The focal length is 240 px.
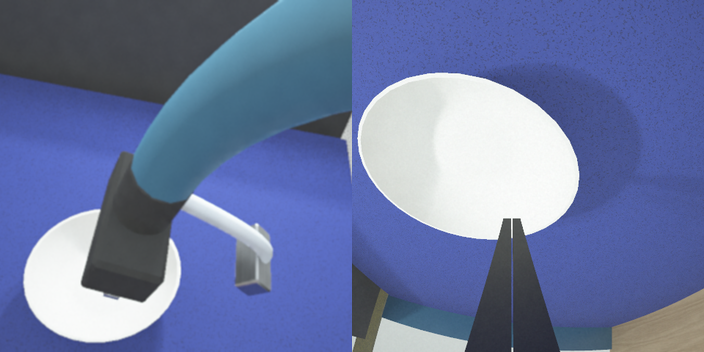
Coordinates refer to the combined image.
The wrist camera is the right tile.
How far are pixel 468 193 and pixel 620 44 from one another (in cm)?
20.6

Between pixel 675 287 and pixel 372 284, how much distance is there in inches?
47.34

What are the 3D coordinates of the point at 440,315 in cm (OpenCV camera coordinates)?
(-39.9, 66.1, 94.6)

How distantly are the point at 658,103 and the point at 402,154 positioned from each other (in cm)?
23.6

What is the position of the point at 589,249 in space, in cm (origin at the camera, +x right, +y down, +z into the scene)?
(9.8, 11.5, 35.9)

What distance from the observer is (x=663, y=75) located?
0.155 metres

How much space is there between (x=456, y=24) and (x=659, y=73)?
0.501 ft

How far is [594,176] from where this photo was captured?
240 millimetres

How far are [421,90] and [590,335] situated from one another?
1.270 m

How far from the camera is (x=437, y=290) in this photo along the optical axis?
659 mm

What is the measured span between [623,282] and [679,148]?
0.389 meters

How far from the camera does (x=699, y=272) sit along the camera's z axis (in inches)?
17.95

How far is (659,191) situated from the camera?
0.819ft

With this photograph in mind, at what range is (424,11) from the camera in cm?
12.9

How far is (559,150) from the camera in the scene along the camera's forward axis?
180mm

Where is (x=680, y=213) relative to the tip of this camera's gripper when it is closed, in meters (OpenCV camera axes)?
(0.218, 0.018, 0.117)

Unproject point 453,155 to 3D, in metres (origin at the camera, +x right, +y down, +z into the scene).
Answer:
(-0.072, -0.020, 0.225)

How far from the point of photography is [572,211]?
0.286 meters

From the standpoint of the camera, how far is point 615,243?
34.3 centimetres
